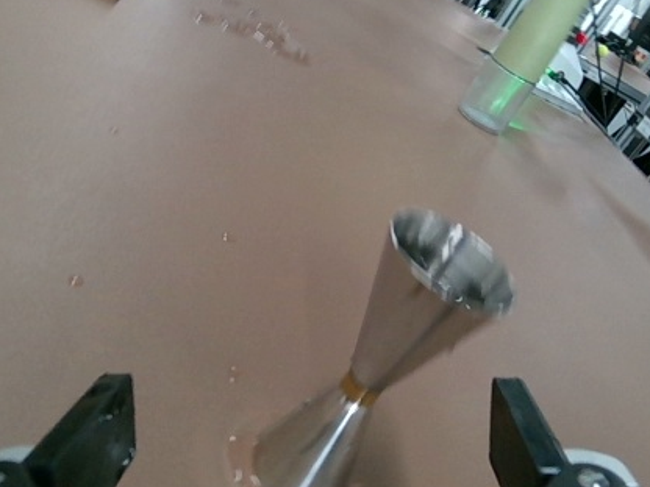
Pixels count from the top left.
Q1. How far across, left or right, is the silver jigger from the jaws?
A1. left by 0.8 cm

Q2. wrist camera: gripper needs up or down to point at the silver jigger?
A2. down

